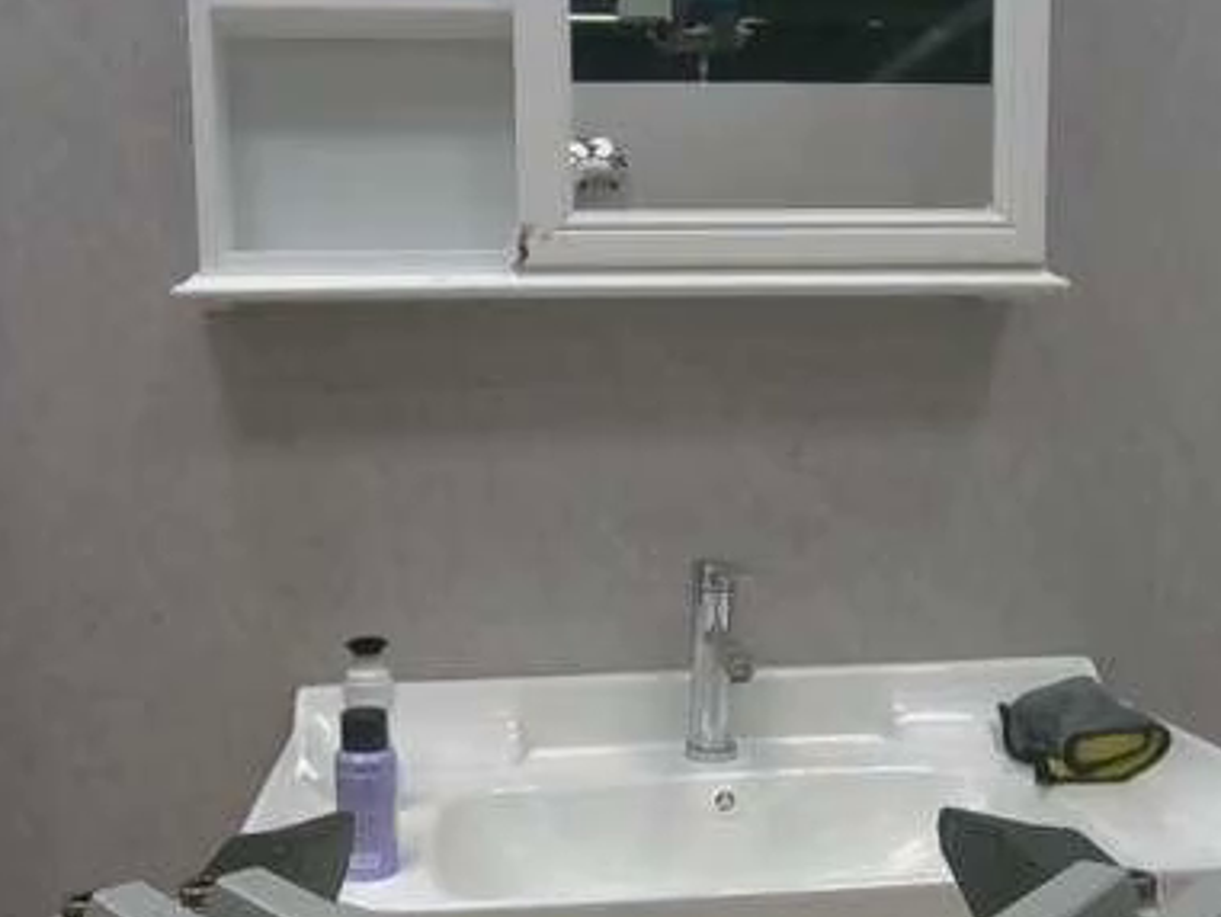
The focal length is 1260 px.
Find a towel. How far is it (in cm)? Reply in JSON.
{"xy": [1084, 732], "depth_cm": 110.8}
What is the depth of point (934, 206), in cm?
115.7
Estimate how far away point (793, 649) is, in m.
1.268
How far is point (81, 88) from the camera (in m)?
1.141
